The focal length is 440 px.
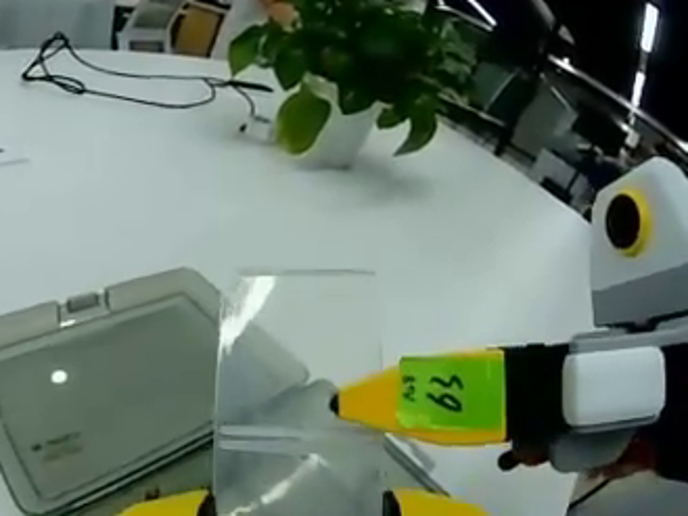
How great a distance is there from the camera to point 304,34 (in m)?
0.55

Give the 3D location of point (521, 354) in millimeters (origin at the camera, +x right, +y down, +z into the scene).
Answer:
(50, 26, 114)

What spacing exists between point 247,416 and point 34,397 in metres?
0.12

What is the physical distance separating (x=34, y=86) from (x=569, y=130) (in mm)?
5570

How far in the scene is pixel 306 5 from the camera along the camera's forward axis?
58.0 centimetres

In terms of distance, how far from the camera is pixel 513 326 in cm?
48.8

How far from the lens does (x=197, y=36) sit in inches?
150.93

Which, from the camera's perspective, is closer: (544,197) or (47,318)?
(47,318)

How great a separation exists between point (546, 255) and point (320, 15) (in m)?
0.60

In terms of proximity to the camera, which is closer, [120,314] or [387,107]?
[120,314]

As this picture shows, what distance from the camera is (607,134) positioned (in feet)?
14.92

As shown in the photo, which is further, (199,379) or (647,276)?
(199,379)

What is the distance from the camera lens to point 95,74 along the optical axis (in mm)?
675

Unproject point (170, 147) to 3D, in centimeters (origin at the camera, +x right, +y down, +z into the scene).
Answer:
(-21.3, -14.3, 51.2)

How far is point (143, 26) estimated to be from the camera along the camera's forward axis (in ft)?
7.65

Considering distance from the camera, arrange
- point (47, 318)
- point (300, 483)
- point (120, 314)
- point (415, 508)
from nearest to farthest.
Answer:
point (415, 508) < point (300, 483) < point (47, 318) < point (120, 314)

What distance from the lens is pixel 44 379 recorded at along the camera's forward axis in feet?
0.56

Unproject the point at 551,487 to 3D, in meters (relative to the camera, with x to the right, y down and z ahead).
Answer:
(0.170, 0.176, 0.289)

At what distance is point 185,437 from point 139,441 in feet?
0.07

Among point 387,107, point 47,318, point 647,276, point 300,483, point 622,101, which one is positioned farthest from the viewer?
point 622,101

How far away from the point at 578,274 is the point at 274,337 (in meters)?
0.86

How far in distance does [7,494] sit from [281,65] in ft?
1.85

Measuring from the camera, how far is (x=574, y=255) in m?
0.95
